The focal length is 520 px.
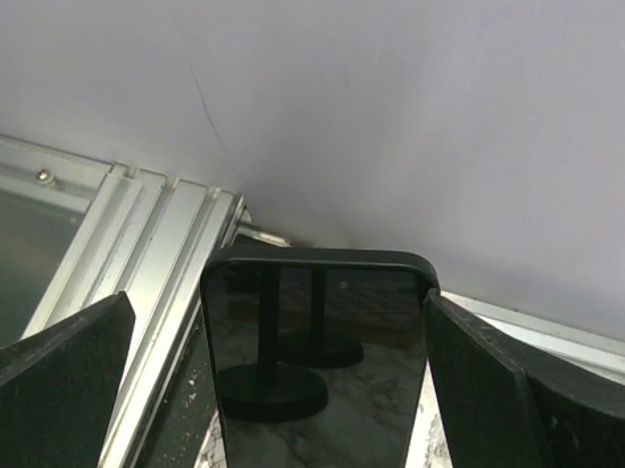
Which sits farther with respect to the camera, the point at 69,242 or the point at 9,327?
the point at 69,242

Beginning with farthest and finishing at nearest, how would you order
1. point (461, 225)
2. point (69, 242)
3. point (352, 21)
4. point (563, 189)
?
point (69, 242)
point (461, 225)
point (563, 189)
point (352, 21)

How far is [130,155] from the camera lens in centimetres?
33.4

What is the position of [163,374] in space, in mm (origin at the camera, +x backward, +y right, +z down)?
(-297, -87, 82)

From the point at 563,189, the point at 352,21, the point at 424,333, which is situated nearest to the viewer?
the point at 424,333

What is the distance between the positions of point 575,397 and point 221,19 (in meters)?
0.178

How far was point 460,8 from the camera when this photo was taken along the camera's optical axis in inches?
6.42

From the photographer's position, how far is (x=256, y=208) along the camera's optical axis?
0.342 m

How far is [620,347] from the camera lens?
31.6cm

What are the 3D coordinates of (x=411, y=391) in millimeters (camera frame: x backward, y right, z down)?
(-174, 33, 53)

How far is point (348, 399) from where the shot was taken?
7.01 inches

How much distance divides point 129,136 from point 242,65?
0.408ft

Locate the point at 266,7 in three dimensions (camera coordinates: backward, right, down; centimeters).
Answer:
(-18.7, -1.7, -8.2)

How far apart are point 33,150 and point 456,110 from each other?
0.294m

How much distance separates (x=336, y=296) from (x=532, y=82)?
101 millimetres

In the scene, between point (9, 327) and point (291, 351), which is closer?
point (291, 351)

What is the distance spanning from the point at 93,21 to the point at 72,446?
185 mm

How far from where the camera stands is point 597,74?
0.167 meters

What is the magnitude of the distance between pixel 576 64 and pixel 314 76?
0.094m

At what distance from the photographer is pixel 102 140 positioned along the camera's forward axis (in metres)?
0.326

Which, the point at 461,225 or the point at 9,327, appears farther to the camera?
the point at 9,327

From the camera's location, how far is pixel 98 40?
0.768ft

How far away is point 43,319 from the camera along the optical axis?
0.304 m
